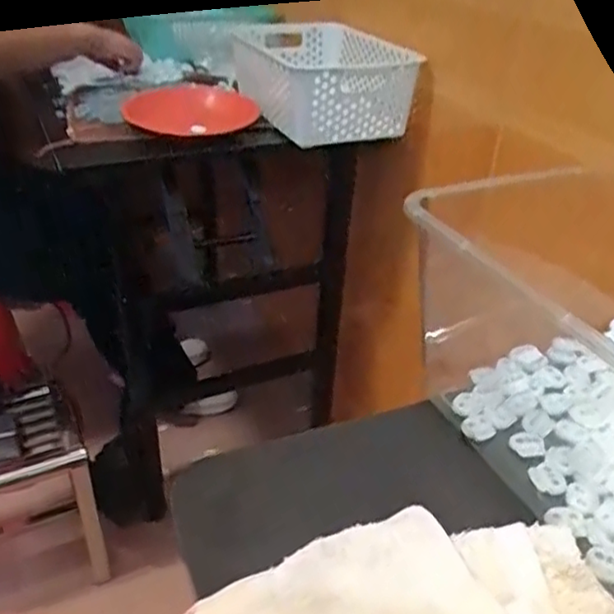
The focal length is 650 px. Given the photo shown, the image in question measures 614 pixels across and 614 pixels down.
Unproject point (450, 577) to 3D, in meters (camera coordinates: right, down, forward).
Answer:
(0.070, 0.132, 0.319)

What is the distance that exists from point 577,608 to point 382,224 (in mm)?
873

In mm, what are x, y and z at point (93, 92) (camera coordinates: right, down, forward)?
(-396, -397, 1208)

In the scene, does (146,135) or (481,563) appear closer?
(481,563)

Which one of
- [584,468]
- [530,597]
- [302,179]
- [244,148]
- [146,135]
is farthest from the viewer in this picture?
[302,179]

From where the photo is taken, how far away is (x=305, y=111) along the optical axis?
35.35 inches

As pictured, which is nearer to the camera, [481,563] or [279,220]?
[481,563]

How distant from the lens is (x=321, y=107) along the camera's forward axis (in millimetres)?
913

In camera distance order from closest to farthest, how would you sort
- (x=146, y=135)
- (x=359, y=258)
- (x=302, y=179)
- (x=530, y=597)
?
(x=530, y=597) → (x=146, y=135) → (x=302, y=179) → (x=359, y=258)

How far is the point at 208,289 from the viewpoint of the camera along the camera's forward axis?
4.118 feet

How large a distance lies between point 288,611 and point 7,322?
36.97 inches

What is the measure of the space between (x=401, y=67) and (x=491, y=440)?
65.8cm

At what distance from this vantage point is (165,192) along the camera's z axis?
97.1cm

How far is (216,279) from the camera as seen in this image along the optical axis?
4.100 feet

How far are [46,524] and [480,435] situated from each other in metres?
0.99

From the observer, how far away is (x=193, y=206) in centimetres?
104.4

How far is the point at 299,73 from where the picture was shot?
0.88m

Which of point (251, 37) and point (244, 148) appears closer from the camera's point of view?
point (244, 148)

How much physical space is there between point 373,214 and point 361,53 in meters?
0.28

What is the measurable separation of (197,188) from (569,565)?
0.80 metres

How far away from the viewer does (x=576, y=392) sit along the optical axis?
0.46 metres

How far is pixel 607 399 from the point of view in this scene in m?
0.45

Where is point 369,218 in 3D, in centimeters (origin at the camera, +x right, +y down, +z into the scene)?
(10.6, -15.1, 111.4)
